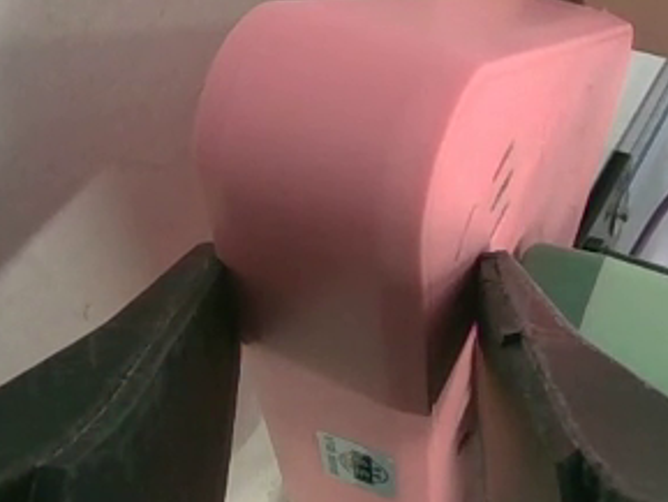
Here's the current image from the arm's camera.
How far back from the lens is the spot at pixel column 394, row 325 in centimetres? 12.7 cm
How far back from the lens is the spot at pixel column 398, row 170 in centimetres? 11.0 cm
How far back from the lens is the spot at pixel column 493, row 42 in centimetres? 12.7 cm
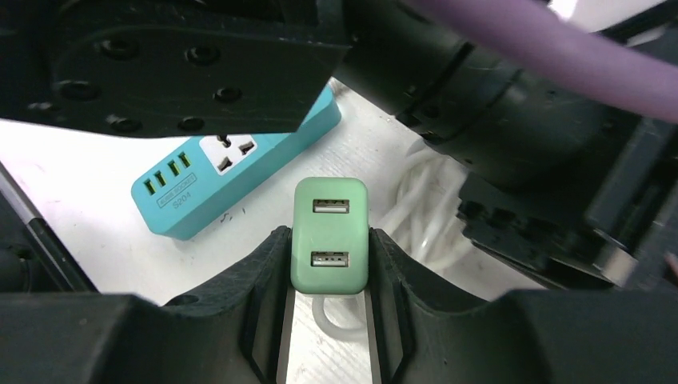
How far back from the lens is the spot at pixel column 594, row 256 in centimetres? 10.0 cm
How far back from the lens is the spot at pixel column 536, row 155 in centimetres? 11.2 cm
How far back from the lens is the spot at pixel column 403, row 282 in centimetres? 8.6 cm
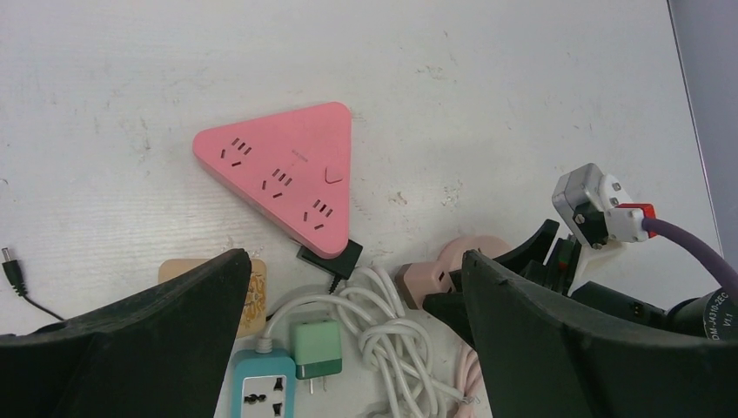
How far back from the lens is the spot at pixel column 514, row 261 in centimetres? 30.8 cm
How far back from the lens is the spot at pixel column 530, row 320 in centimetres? 8.6 cm
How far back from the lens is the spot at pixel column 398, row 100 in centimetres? 41.4 cm
